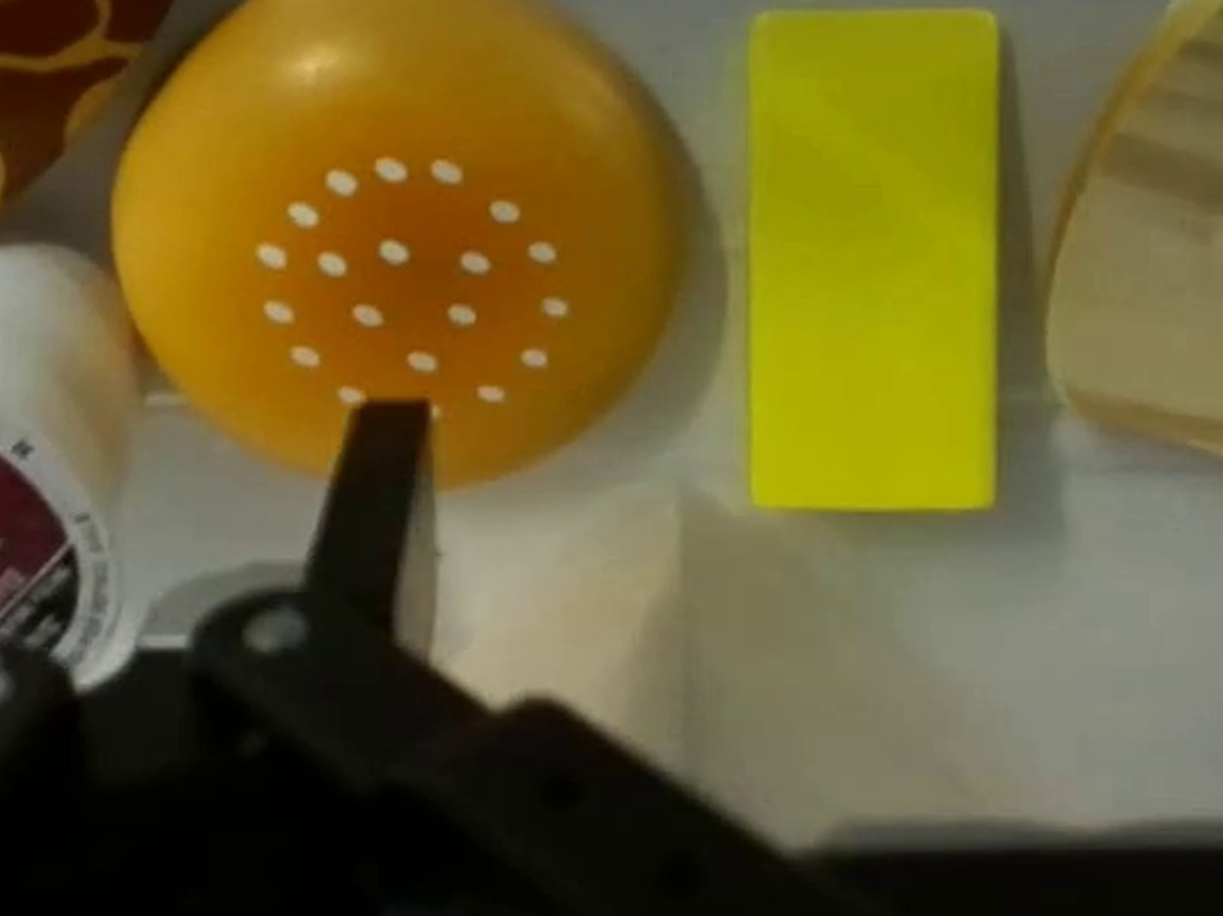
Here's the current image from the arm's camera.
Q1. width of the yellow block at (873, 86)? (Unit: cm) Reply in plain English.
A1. The real-world width of the yellow block at (873, 86) is close to 3.0 centimetres.

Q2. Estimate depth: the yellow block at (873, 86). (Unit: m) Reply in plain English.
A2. The z-distance from the camera to the yellow block at (873, 86) is 0.202 metres.

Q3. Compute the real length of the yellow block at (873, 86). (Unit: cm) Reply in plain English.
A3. Physically, the yellow block at (873, 86) is about 6.2 centimetres in length.

